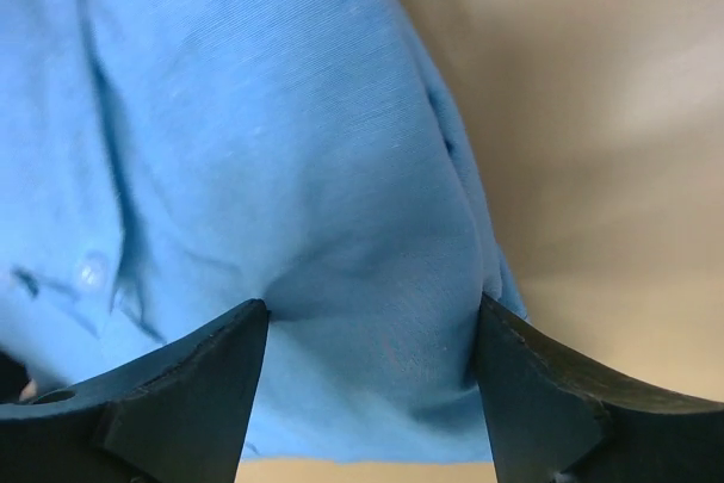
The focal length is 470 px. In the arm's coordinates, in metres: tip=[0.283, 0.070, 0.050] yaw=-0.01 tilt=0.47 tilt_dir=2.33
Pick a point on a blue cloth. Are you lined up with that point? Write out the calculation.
Blue cloth: pixel (231, 130)
Going straight down, the gripper lands at: (367, 307)
Offset right in the picture ~ -0.035 m
Offset up in the picture ~ 0.056 m
Picture right, in the arm's axes = (cos(yaw), sin(yaw)) = (cos(-0.01), sin(-0.01)) = (1.000, -0.010)
Picture up, in the arm's axes = (-sin(yaw), cos(yaw)) = (0.010, 1.000)
Move = offset right * picture right + offset up * picture up = -0.035 * (1.000, -0.010) + 0.056 * (0.010, 1.000) = (-0.034, 0.056) m
Goal = tip + move = (0.283, 0.070) + (-0.034, 0.056) = (0.249, 0.126) m
Distance to move = sqrt((-0.034)**2 + 0.056**2) = 0.066 m
Lined up (within 0.02 m)? 0.066 >= 0.02, so no
